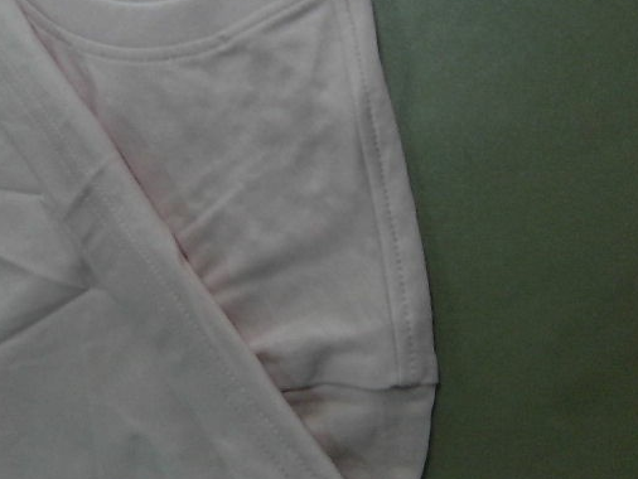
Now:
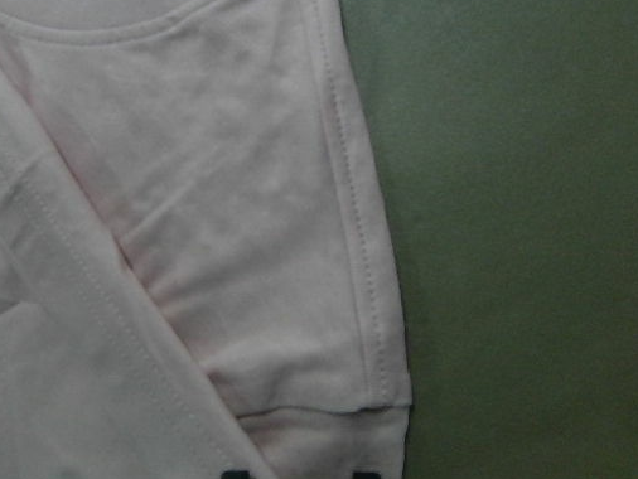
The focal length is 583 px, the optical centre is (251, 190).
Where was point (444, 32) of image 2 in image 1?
[471, 48]
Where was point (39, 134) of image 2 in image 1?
[105, 141]
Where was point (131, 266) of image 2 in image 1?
[187, 258]
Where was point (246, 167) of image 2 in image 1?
[290, 171]
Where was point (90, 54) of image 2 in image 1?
[148, 69]
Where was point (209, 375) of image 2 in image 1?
[258, 354]
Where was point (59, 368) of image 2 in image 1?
[126, 347]
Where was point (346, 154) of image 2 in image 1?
[380, 160]
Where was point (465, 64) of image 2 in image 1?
[490, 79]
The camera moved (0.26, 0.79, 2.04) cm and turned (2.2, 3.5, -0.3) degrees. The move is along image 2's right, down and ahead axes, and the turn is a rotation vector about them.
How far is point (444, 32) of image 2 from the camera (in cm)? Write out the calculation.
In image 1: (471, 48)
Lens distortion: small
Without the rotation = (471, 48) rotated by (-2.2, -3.5, 0.3) degrees = (430, 75)
Disparity in y = 75 - 32 = 43 px
Pixels from centre = 75 - 190 = -115 px
Depth = (focal length · move down - pixels from centre · move ahead) / disparity = (583 · 0.79 - (-115) · 2.04) / 43 = (460.57 - (-234.6)) / 43 = 695.17 / 43 = 16.2 cm
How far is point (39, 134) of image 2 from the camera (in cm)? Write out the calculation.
In image 1: (105, 141)
Lens distortion: small
Without the rotation = (105, 141) rotated by (-2.2, -3.5, 0.3) degrees = (67, 162)
Disparity in x = 67 - 39 = 28 px
Pixels from centre = 67 - 251 = -184 px
Depth = (focal length · move right - pixels from centre · move ahead) / disparity = (583 · 0.26 - (-184) · 2.04) / 28 = (151.58 - (-375.36)) / 28 = 526.94 / 28 = 18.8 cm
